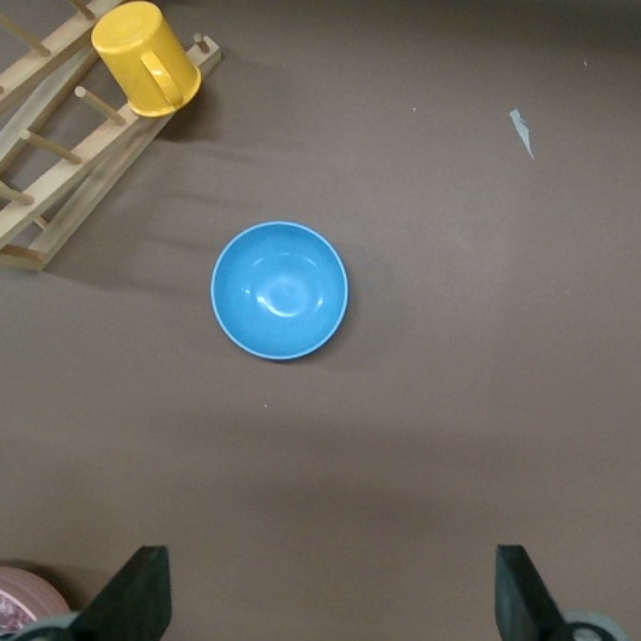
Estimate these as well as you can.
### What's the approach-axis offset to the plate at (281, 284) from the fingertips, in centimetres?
The gripper's remaining advance to be level with the plate at (281, 284) is 42.0 cm.

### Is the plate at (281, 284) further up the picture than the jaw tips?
Yes.

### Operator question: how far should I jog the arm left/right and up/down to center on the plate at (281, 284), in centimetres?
Aiming the tool tip at the plate at (281, 284) without moving forward requires 8.2 cm to the left and 9.3 cm up.

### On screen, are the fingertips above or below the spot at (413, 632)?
The fingertips appear above the spot at (413, 632) in the frame.

